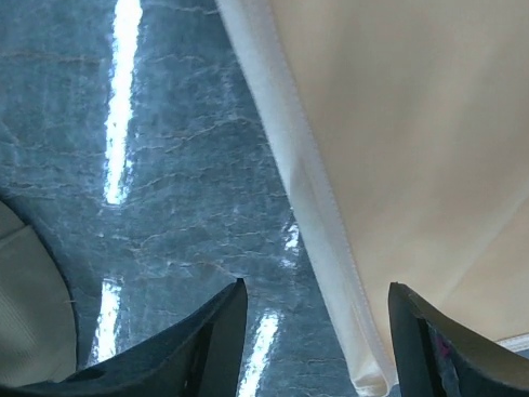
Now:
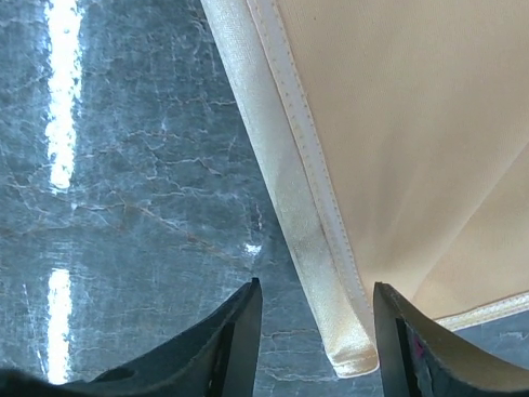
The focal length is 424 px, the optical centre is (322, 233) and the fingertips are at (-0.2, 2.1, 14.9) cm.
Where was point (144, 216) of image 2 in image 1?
[217, 271]
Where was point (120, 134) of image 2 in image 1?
[205, 215]
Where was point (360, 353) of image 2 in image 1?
[377, 380]
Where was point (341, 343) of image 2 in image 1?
[362, 371]
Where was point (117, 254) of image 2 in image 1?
[196, 297]
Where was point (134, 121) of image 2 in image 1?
[216, 207]
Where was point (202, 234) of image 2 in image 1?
[258, 284]
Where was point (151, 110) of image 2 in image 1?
[228, 200]
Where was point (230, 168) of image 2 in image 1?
[281, 238]
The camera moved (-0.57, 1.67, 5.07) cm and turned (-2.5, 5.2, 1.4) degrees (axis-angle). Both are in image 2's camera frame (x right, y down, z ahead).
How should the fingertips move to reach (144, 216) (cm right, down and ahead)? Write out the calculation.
In image 1: (217, 271)
Lens distortion: small
Without the rotation = (217, 271) rotated by (2.5, -5.2, -1.4) degrees = (176, 256)
Disparity in y = 256 - 216 = 40 px
Pixels from centre = 256 - 233 = 23 px
Depth = (focal length * move down - pixels from centre * move ahead) / disparity = (424 * 1.67 - 23 * 5.07) / 40 = (708.08 - 116.61) / 40 = 591.47 / 40 = 14.8 cm
Right of the camera = (x - centre x) * depth / focal length = (144 - 322) * 14.8 / 424 = -6.2 cm
Down from the camera = (y - centre y) * depth / focal length = (216 - 233) * 14.8 / 424 = -0.6 cm
Offset = (right, down, depth) - fingertips = (-6.2, -0.6, 14.8) - (-0.2, 2.1, 14.9) = (-6.0, -2.7, -0.1) cm
If I closed now, would that point be between the fingertips? no
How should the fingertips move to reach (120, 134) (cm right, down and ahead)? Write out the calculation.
In image 1: (205, 215)
Lens distortion: small
Without the rotation = (205, 215) rotated by (2.5, -5.2, -1.4) degrees = (161, 199)
Disparity in y = 199 - 134 = 65 px
Pixels from centre = 199 - 233 = -34 px
Depth = (focal length * move down - pixels from centre * move ahead) / disparity = (424 * 1.67 - (-34) * 5.07) / 65 = (708.08 - (-172.38)) / 65 = 880.46 / 65 = 13.5 cm
Right of the camera = (x - centre x) * depth / focal length = (120 - 322) * 13.5 / 424 = -6.4 cm
Down from the camera = (y - centre y) * depth / focal length = (134 - 233) * 13.5 / 424 = -3.2 cm
Offset = (right, down, depth) - fingertips = (-6.4, -3.2, 13.5) - (-0.2, 2.1, 14.9) = (-6.2, -5.3, -1.4) cm
If I closed now, would that point be between the fingertips? no
